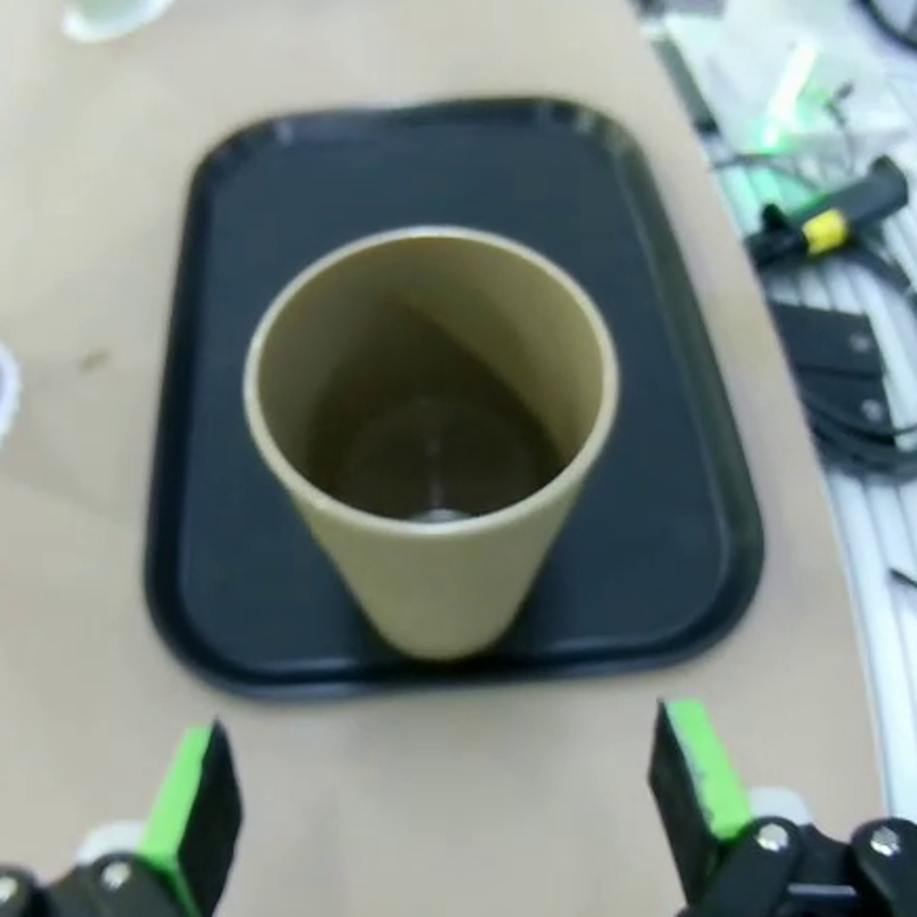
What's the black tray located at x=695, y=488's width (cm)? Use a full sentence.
The width of the black tray located at x=695, y=488 is 26.5 cm.

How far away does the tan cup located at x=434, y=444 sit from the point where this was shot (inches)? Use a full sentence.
The z-distance from the camera to the tan cup located at x=434, y=444 is 11.1 in.

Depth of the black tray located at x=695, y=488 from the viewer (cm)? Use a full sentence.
Seen from the camera, the black tray located at x=695, y=488 lies at a depth of 32.2 cm.

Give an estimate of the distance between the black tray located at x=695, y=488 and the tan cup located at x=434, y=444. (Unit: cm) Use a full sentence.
Going straight from the black tray located at x=695, y=488 to the tan cup located at x=434, y=444 covers 12.8 cm.

